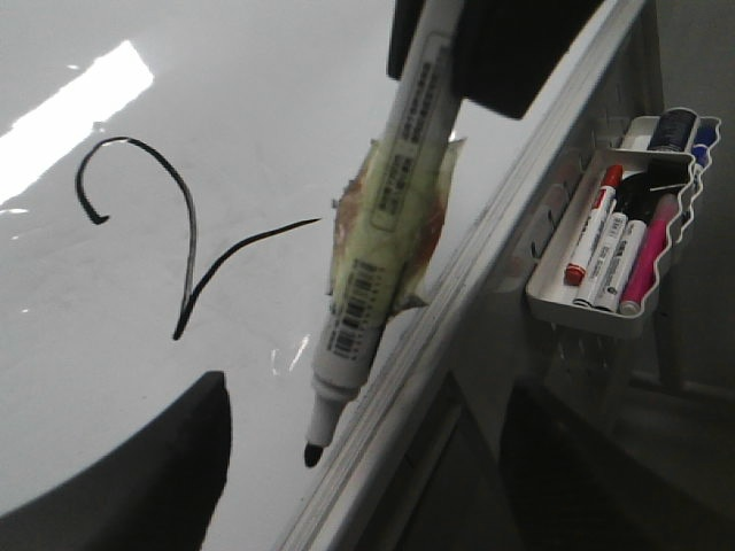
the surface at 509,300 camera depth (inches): 17.0
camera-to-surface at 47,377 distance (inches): 7.9
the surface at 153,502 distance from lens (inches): 3.0
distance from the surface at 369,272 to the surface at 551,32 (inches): 2.5
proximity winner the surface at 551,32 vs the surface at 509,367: surface at 551,32
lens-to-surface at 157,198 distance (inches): 9.4
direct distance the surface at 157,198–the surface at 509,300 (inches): 11.1
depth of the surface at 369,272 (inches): 5.3
